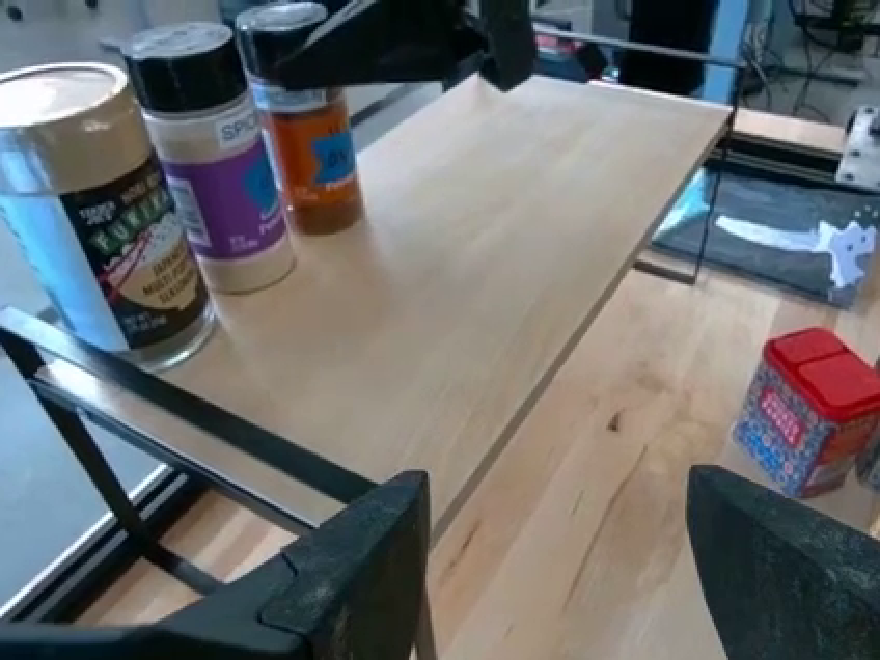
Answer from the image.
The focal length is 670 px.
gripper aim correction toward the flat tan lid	16 cm to the left and 6 cm up
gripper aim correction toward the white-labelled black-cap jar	13 cm to the left and 5 cm up
